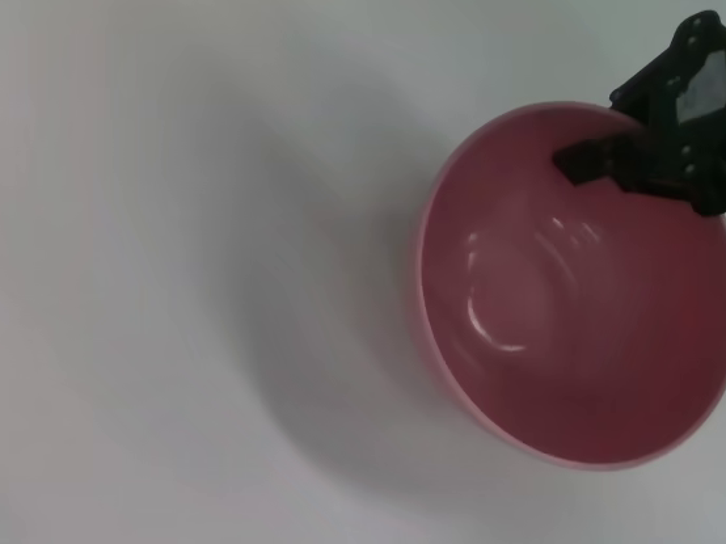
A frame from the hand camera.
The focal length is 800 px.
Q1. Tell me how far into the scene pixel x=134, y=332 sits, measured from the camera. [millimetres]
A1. roughly 322 mm

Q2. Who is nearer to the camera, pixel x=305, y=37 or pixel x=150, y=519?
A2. pixel x=150, y=519

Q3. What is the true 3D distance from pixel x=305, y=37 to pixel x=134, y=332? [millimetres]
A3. roughly 158 mm

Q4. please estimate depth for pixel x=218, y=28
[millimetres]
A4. roughly 361 mm

